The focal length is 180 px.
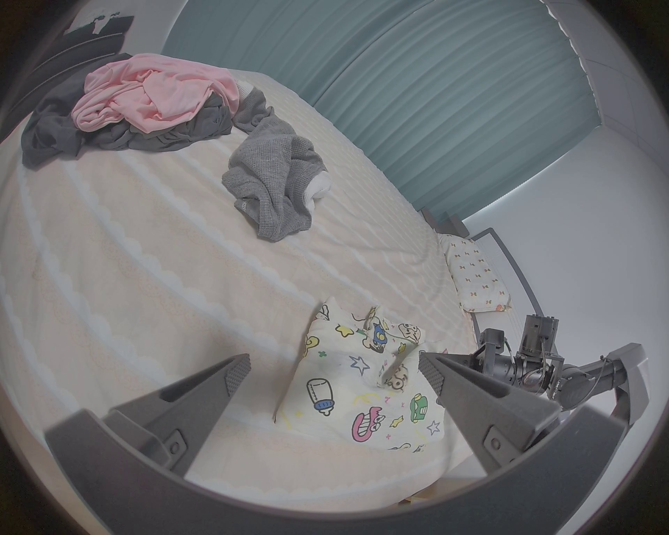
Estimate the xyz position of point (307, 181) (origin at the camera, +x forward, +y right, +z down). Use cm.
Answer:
(26.1, -4.1, -13.3)

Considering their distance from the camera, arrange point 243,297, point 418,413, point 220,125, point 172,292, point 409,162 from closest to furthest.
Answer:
point 172,292 < point 243,297 < point 418,413 < point 220,125 < point 409,162

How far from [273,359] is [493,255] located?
5.334 feet

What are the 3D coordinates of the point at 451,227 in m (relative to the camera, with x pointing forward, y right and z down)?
(1.477, 1.100, -0.372)

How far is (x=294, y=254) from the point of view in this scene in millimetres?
269

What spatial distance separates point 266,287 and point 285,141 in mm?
201

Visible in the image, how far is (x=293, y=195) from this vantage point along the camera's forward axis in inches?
10.58

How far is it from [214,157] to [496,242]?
5.783 feet

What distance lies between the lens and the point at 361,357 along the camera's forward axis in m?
0.195

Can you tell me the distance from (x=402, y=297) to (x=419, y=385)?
0.228 meters

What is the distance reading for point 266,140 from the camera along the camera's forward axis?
0.210 meters

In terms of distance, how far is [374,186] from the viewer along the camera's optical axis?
30.28 inches

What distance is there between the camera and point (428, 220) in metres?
1.509

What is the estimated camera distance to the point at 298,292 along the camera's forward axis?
241mm

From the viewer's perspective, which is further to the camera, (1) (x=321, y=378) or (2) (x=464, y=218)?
(2) (x=464, y=218)

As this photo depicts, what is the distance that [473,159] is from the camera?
112.1 cm

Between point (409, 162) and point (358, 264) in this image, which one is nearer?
point (358, 264)

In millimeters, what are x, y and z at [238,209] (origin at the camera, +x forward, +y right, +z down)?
(232, -135, -82)

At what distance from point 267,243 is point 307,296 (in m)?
0.092

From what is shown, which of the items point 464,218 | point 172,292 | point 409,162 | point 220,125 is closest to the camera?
point 172,292

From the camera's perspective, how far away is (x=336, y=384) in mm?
158

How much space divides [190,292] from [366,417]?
222 mm
